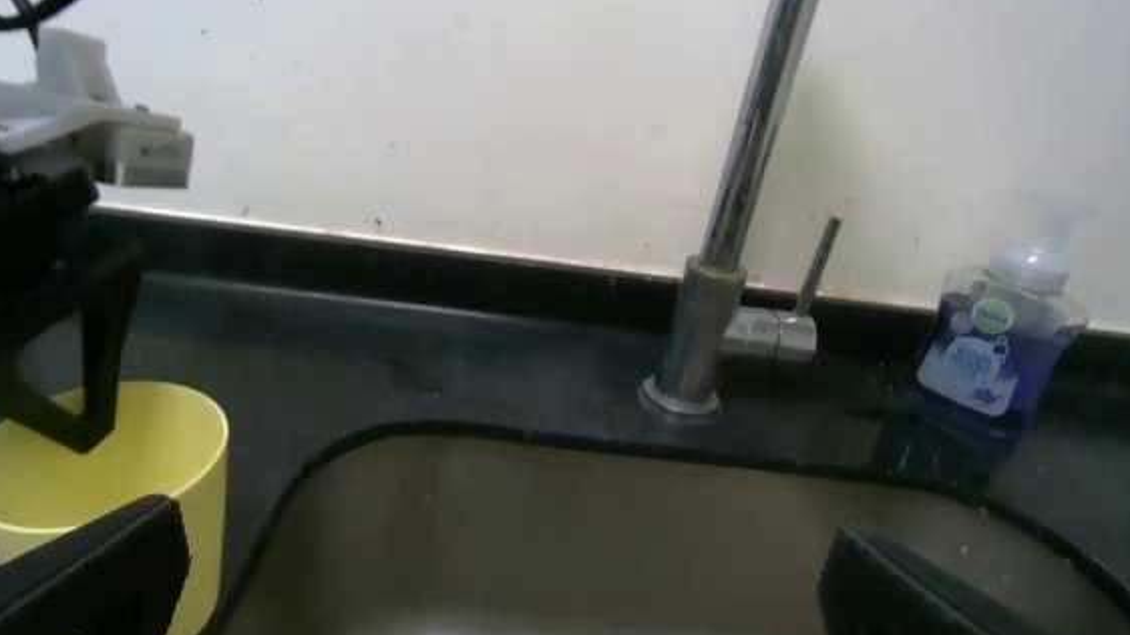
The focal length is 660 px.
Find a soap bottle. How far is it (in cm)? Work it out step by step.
Position in the image: (1010, 322)
Edges: (967, 428), (1050, 210)
Apparent size = sqrt((1050 - 967)^2 + (428 - 210)^2) = 233 px
True size ≈ 15.1 cm
Depth = focal length * true size / apparent size = 660 * 15.1 / 233 = 42.8 cm
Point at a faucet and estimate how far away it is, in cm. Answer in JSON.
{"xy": [678, 388], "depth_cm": 42.2}
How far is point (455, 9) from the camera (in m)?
0.437
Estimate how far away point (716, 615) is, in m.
0.445
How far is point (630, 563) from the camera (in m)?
0.428
